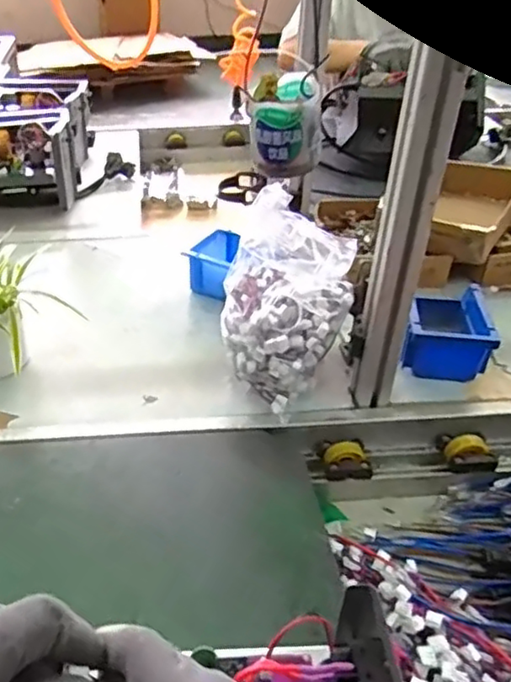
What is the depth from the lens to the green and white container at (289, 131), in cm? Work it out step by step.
Edge pixels: (287, 72), (287, 178)
Real size parallel to the image plane ≈ 9.3 cm
Size in pixels = 178 − 72 = 106 px
Focal length ≈ 640 px
Distance = focal length × real size ÷ size in pixels = 640 × 9.3 ÷ 106 = 56.2 cm
